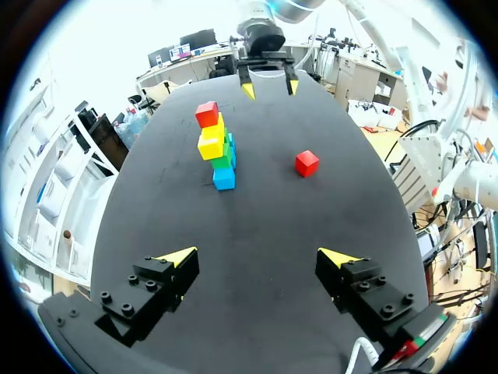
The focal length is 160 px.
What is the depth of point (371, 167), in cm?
28.9
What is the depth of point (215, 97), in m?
0.510
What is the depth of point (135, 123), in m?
1.485
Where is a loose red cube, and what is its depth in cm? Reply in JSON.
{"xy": [306, 163], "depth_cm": 26.5}
